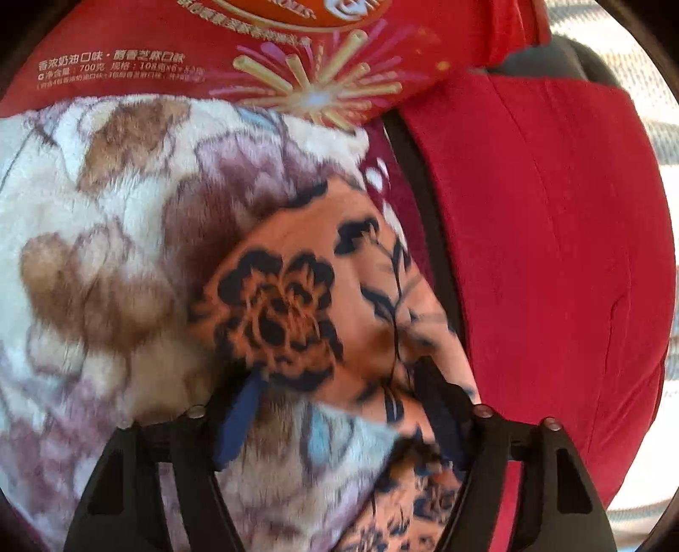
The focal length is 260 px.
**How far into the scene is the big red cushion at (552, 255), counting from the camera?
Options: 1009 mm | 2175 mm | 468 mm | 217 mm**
217 mm

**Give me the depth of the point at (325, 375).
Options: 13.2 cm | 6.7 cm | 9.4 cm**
9.4 cm

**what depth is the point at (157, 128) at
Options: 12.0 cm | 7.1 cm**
7.1 cm

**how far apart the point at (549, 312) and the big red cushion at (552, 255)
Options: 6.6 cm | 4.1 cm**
6.6 cm

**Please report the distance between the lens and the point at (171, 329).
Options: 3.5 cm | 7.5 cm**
7.5 cm

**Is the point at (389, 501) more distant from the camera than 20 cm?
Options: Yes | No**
No

